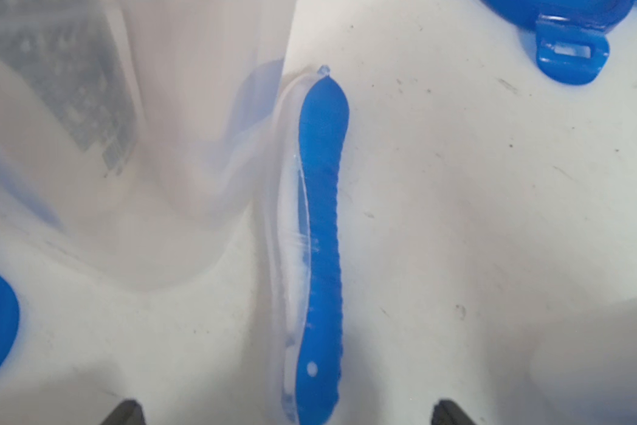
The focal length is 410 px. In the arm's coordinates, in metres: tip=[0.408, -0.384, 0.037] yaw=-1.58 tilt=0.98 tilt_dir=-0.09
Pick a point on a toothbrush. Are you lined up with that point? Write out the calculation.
Toothbrush: at (319, 243)
Spot straight below the gripper: (263, 412)
Error right in the image ≈ 0.016 m
Error up in the image ≈ 0.042 m
Image right, in the arm's axes = (cos(yaw), sin(yaw)) = (cos(-1.58), sin(-1.58)) = (-0.009, -1.000)
Image up, in the arm's axes = (-sin(yaw), cos(yaw)) = (1.000, -0.009)
Move = error right · image right + error up · image up = 0.016 · (-0.009, -1.000) + 0.042 · (1.000, -0.009) = (0.042, -0.016) m
New position = tip + move = (0.408, -0.384) + (0.042, -0.016) = (0.450, -0.400) m
Length of the move = √(0.042² + (-0.016)²) = 0.045 m
Lined up (within 0.02 m)? 0.045 ≥ 0.02, so no
